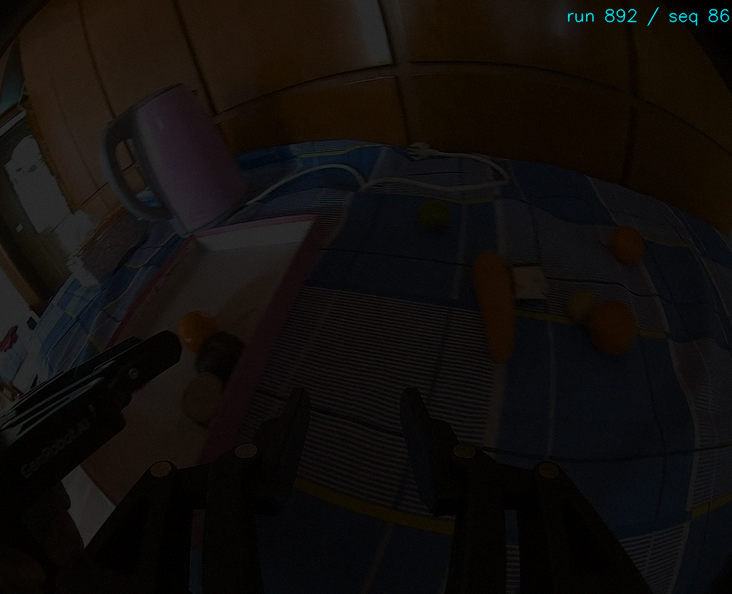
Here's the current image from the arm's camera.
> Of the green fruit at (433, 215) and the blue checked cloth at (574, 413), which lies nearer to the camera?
The blue checked cloth.
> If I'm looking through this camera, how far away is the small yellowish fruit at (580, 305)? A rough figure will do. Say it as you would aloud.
Seventeen centimetres.
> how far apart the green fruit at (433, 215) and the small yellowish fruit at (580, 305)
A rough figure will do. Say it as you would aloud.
Sixteen centimetres.
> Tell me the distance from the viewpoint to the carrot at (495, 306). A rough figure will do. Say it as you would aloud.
Nineteen centimetres.
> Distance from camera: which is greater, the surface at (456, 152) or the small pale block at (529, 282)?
The surface at (456, 152).
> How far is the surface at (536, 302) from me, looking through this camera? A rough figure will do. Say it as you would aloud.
Twenty centimetres.
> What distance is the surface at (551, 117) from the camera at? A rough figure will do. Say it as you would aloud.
Thirty-two centimetres.
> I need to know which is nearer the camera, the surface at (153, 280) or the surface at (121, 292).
The surface at (153, 280).
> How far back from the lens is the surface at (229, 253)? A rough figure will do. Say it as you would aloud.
Thirty-two centimetres.
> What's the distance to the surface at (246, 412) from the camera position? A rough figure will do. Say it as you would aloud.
Seventeen centimetres.
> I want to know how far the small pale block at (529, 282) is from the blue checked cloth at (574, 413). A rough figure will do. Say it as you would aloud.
Ten centimetres.
